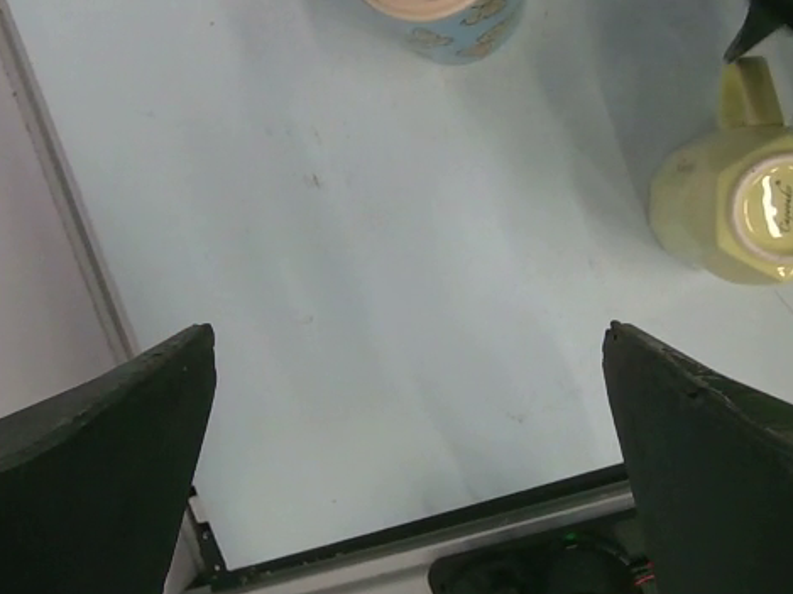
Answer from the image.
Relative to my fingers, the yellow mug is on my right.
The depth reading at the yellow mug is 283 millimetres.
